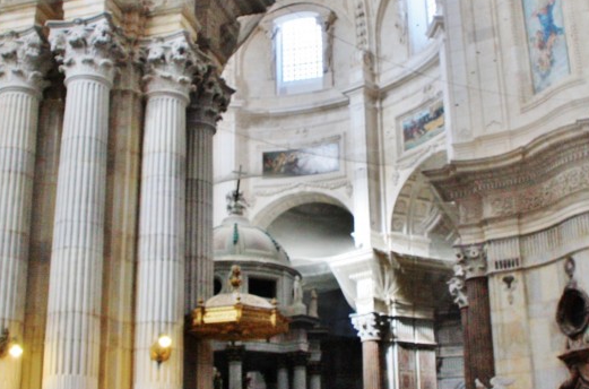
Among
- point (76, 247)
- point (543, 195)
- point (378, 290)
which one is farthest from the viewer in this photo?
point (378, 290)

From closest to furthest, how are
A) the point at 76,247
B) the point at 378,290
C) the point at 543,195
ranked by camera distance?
the point at 76,247
the point at 543,195
the point at 378,290

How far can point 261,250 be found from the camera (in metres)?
28.3

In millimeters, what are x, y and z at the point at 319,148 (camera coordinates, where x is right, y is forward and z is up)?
(783, 31090, 1439)

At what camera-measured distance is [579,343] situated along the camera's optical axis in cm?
1873

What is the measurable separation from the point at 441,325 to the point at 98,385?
21.2m

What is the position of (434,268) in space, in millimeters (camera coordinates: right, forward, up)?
(4097, 28915, -2163)

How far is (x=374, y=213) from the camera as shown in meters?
28.6

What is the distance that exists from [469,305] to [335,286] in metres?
11.4

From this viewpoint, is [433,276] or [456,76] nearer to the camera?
[456,76]

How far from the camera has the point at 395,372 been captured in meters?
27.2

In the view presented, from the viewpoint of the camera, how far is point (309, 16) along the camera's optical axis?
33.2 meters

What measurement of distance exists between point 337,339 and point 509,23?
47.1ft

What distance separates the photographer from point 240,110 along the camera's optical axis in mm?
31773

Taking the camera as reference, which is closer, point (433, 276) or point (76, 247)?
point (76, 247)

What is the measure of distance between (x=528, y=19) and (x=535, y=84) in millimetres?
1570

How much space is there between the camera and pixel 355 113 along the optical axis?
29932mm

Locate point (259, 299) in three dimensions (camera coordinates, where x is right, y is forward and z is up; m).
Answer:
(-0.46, 13.07, -1.38)

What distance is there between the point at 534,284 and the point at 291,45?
619 inches

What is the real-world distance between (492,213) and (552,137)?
2.36 m

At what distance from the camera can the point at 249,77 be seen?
3296cm

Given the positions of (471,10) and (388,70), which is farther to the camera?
(388,70)

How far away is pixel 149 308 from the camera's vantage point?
12.3m
